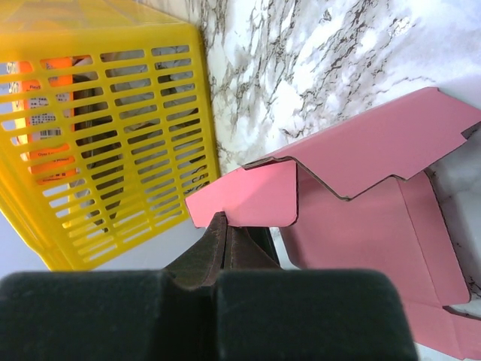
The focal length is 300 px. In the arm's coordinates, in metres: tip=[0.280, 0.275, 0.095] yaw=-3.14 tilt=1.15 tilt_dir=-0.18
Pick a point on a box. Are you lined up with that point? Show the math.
Box: at (248, 197)
Where the gripper would land if it went straight down: (357, 176)
Error right in the picture ≈ 0.012 m (as if seen from straight overhead; perspective puts the point's pixel left of the landing spot)
Error up in the picture ≈ 0.026 m (as if seen from straight overhead; perspective puts the point's pixel below the landing spot)
Picture right, in the arm's axes = (cos(yaw), sin(yaw)) = (cos(-3.14), sin(-3.14)) = (-1.000, -0.002)
Picture up, in the arm's axes = (-sin(yaw), cos(yaw)) = (0.002, -1.000)
Move = error right × picture right + error up × picture up = 0.012 × (-1.000, -0.002) + 0.026 × (0.002, -1.000) = (-0.012, -0.026) m
New position = tip + move = (0.280, 0.275) + (-0.012, -0.026) = (0.268, 0.249) m
Length of the move = √((-0.012)² + (-0.026)²) = 0.029 m
Lined up (within 0.02 m)? 0.029 ≥ 0.02, so no
